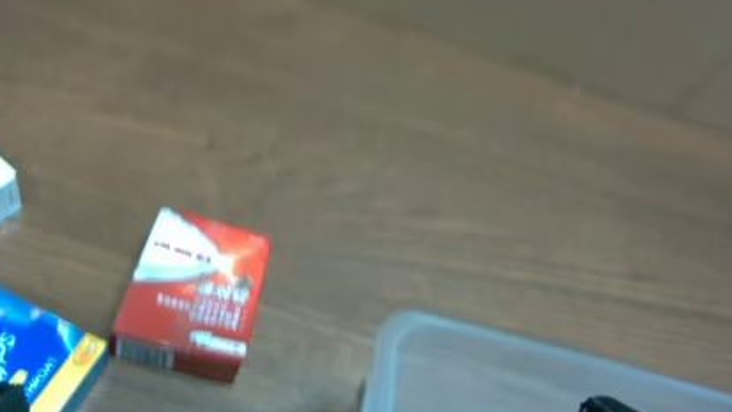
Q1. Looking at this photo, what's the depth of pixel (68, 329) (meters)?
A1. I'd estimate 0.277m.

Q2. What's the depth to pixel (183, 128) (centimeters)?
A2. About 42.6cm from the camera.

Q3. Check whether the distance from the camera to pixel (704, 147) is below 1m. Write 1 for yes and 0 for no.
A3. 1

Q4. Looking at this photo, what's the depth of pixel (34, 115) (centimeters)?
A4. Maybe 38.5cm.

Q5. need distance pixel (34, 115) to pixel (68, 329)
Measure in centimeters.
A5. Estimated: 18.7cm.

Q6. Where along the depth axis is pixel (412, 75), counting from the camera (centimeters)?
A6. It's 56.8cm away.

